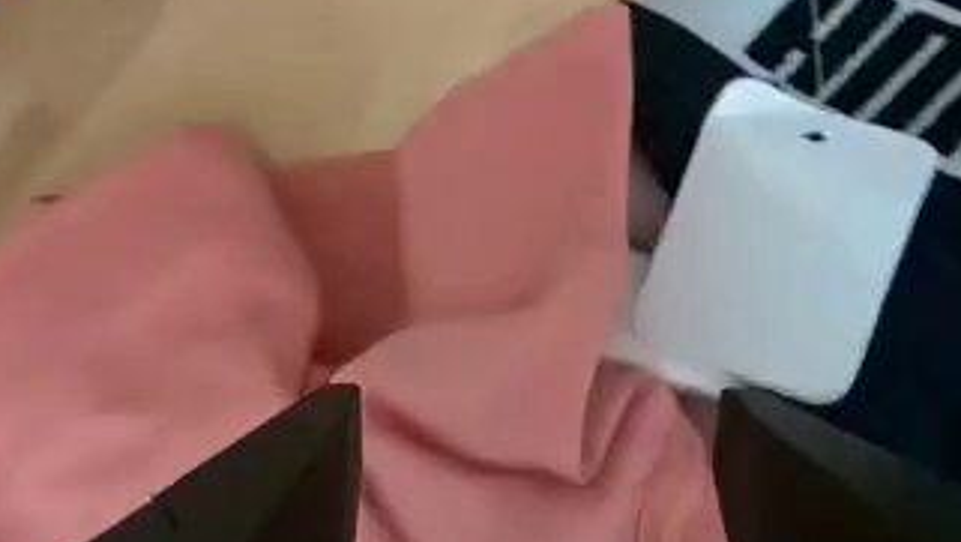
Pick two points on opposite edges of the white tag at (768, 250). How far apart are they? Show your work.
Actual span ≈ 3.2 cm
Opposite edges: (670, 212), (885, 295)
Span in the image = √((885 - 670)² + (295 - 212)²) = 230 px
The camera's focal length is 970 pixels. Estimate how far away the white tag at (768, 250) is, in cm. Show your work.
Depth = focal length · actual span / span in the image = 970 · 3.2 / 230 = 13.5 cm
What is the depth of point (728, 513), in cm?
9.9
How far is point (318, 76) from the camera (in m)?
0.207
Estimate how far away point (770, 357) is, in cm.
13.5
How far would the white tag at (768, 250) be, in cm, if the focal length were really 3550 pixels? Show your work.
Depth = focal length · actual span / span in the image = 3550 · 3.2 / 230 = 49.4 cm
